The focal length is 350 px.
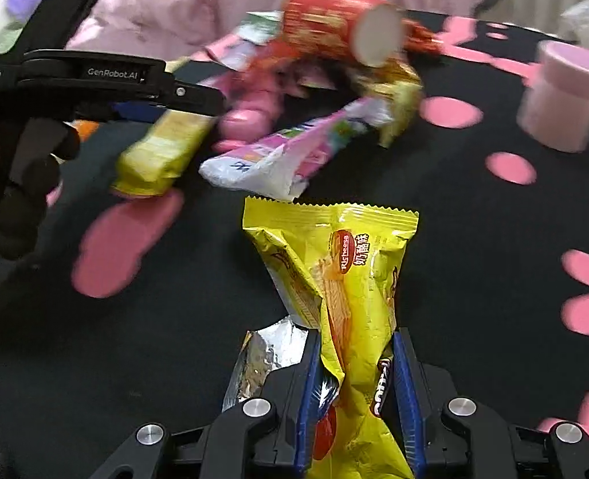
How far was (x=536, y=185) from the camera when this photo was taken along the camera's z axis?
170 millimetres

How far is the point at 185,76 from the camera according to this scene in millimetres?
354

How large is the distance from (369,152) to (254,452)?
182 millimetres

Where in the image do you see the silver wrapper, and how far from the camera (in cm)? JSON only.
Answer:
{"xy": [264, 354], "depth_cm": 12.3}

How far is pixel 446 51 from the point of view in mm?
300

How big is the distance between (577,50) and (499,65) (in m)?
0.122

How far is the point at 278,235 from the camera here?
127 millimetres

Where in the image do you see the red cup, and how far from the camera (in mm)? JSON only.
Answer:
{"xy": [338, 19], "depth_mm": 204}

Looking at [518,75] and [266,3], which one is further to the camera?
[266,3]

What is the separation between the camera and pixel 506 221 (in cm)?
15.9

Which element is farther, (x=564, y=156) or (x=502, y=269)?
(x=564, y=156)

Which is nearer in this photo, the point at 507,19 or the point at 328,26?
the point at 328,26

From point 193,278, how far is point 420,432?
0.444 ft

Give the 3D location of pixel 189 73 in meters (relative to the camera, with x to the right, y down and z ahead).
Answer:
(-0.123, -0.183, 0.355)

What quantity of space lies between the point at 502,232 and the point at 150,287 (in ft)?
0.604

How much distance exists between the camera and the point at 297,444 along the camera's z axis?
0.229ft

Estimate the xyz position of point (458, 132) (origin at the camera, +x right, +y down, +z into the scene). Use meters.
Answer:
(0.107, -0.073, 0.211)

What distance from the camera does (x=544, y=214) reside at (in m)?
0.157

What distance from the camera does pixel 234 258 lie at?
0.582 feet
